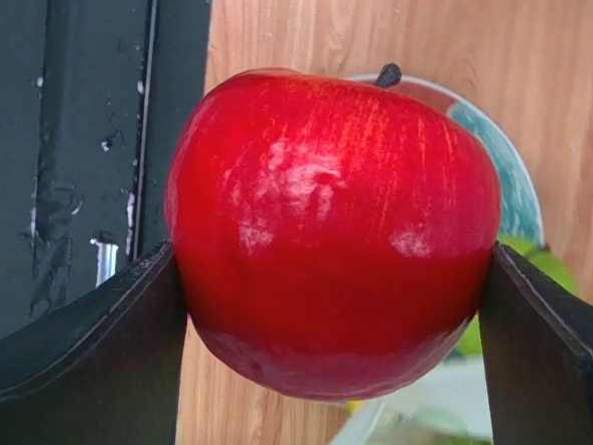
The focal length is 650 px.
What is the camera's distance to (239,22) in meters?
0.411

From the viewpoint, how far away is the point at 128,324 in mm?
107

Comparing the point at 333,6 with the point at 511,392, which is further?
the point at 333,6

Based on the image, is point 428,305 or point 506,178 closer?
point 428,305

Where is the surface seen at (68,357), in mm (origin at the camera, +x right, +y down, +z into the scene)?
(-30, 18, 87)

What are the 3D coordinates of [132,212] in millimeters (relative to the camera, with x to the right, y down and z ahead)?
(-107, -7, 435)

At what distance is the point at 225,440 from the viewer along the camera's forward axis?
46.9 cm

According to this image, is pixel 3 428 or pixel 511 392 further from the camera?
pixel 511 392

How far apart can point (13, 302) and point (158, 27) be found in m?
0.204

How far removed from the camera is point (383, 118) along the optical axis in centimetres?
12.0

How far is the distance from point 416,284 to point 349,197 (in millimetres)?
21

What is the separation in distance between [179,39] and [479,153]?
328 millimetres

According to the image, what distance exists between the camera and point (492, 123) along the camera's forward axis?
0.400 meters

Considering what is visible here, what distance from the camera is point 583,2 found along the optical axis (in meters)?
0.413

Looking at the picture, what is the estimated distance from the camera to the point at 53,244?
1.424 ft

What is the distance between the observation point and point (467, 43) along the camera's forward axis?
417mm

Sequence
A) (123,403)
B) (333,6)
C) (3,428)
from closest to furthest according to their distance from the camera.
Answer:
(3,428)
(123,403)
(333,6)

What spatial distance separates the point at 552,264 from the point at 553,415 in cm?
30.7

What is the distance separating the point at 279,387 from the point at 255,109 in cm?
5.5

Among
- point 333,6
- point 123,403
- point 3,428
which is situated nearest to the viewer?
point 3,428

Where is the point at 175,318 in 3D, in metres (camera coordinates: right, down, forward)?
(-0.024, 0.020, 0.136)

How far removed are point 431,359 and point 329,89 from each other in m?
0.057

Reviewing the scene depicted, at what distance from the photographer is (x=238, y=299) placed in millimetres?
123
